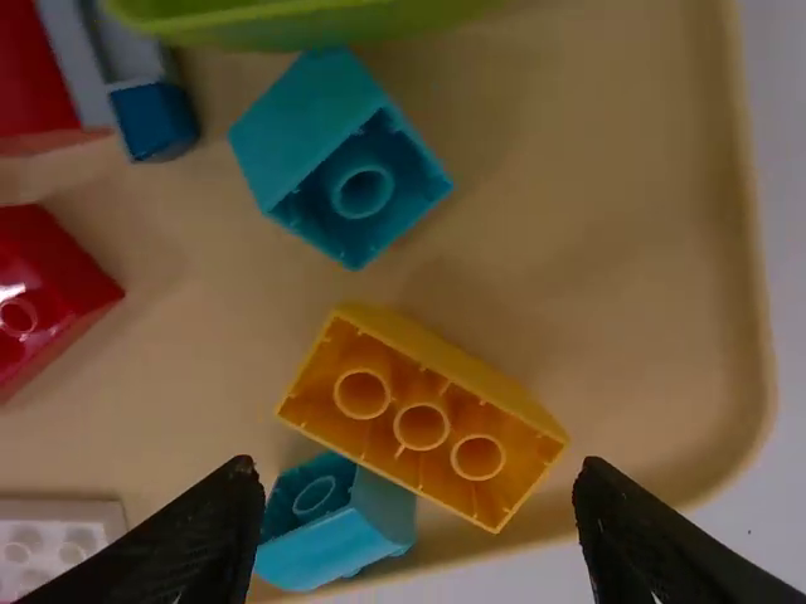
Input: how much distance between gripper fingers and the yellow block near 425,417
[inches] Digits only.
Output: 0.9
